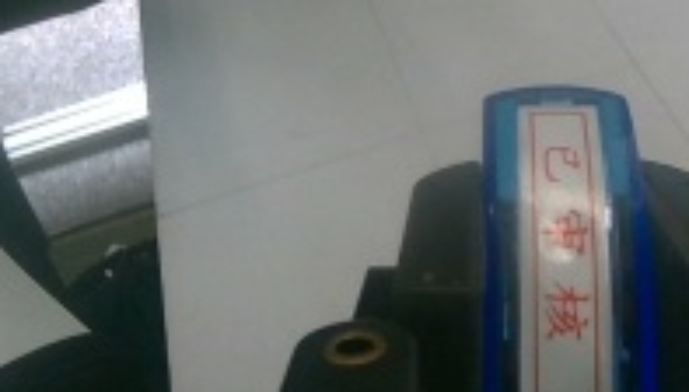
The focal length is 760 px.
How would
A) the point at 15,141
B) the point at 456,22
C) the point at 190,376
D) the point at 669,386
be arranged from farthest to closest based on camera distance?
1. the point at 15,141
2. the point at 456,22
3. the point at 190,376
4. the point at 669,386

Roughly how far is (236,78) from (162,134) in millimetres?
39

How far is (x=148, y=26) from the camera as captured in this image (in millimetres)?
384

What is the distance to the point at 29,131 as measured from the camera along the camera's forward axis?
1.477m

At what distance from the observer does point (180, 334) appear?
0.905 ft

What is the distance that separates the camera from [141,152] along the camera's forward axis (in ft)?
4.573

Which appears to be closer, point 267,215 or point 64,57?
point 267,215

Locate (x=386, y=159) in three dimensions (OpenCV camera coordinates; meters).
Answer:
(0.017, -0.014, 0.299)

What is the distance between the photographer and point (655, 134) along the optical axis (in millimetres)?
274

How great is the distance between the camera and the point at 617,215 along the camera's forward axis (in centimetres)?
8.7

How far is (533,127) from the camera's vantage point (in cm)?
9.4

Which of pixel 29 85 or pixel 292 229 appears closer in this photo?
pixel 292 229

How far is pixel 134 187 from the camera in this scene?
1.349 m

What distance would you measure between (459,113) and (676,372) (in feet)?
0.765

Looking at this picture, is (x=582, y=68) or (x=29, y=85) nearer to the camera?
(x=582, y=68)

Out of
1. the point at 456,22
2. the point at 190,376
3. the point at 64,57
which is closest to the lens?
the point at 190,376

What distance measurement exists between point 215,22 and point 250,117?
0.068 metres

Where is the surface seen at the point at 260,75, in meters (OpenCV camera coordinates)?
(-0.035, -0.053, 0.345)

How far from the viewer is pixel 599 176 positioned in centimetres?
8.9

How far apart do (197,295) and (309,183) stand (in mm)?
58

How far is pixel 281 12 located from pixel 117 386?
0.180 meters

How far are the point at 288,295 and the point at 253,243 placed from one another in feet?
0.092

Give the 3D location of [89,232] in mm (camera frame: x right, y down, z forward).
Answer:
(-399, 58, 1313)
